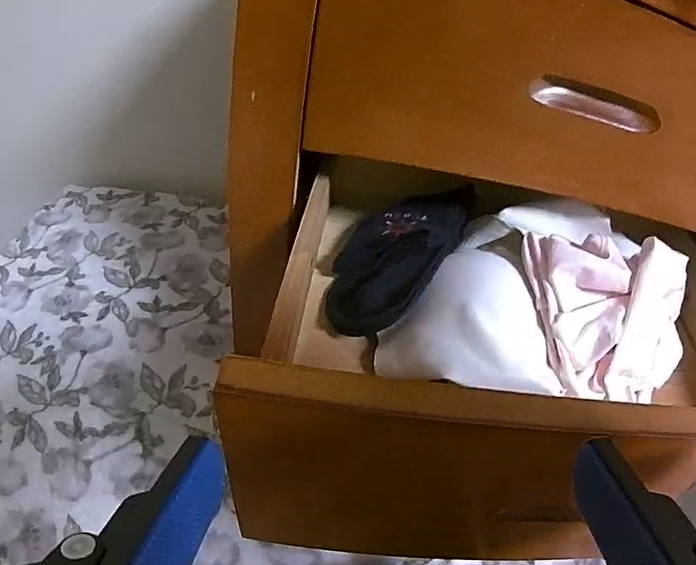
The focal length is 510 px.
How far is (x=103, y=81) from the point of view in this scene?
68.7cm

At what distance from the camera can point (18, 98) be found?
706 mm

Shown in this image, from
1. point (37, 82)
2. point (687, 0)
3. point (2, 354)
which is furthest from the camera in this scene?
point (37, 82)

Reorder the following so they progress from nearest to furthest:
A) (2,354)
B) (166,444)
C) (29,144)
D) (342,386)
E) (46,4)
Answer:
1. (342,386)
2. (166,444)
3. (2,354)
4. (46,4)
5. (29,144)

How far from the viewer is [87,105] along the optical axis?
2.338ft

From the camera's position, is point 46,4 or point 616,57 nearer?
point 616,57

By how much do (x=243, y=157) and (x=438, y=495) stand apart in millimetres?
244

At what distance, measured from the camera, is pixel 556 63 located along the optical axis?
0.277 metres

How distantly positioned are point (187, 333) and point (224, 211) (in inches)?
10.13

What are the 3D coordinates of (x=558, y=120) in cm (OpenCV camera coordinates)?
(13.6, -10.8, 30.1)

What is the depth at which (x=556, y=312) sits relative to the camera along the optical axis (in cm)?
29.4

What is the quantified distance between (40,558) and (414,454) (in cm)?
36.4

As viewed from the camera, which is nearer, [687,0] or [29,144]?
[687,0]

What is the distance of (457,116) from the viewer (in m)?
0.309

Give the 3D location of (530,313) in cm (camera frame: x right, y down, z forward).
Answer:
(11.2, 1.8, 29.6)

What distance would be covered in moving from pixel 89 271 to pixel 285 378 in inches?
21.15

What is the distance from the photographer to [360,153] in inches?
13.07

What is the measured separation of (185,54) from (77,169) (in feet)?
0.976

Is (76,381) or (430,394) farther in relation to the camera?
(76,381)

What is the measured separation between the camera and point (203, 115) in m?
0.715

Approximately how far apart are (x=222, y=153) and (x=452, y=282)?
1.788 ft

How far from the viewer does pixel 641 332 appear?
30.4 centimetres

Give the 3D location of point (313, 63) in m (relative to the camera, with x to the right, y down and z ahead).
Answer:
(-0.024, -0.137, 0.295)
